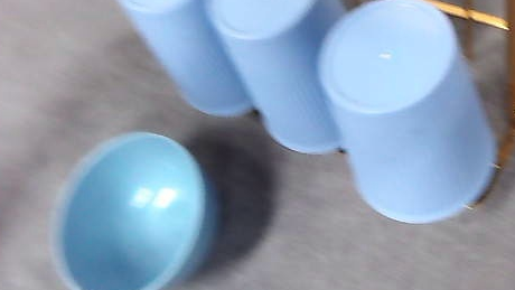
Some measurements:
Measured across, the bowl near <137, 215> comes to 12.2 cm.
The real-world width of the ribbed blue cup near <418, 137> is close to 6.1 cm.
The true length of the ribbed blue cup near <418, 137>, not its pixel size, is 11.6 cm.
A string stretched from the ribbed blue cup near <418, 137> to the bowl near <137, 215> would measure 26.5 cm.
